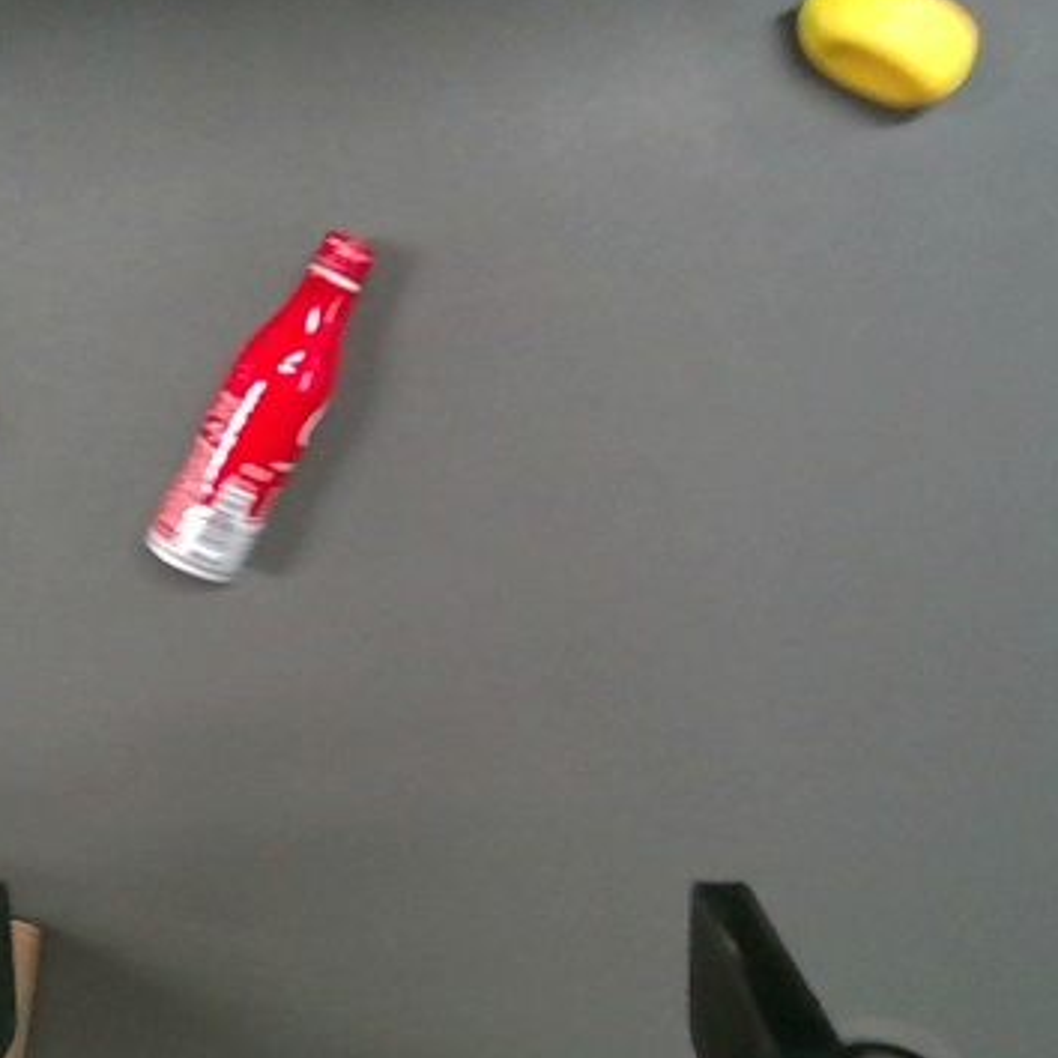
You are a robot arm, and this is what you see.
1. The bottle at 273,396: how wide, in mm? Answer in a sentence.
The breadth of the bottle at 273,396 is about 51 millimetres.
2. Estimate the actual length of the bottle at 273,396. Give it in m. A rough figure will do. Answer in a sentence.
A ruler laid along the bottle at 273,396 would read about 0.19 metres.
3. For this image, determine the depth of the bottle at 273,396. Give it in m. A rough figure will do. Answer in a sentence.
Measured from the camera, the bottle at 273,396 is 0.57 metres away.
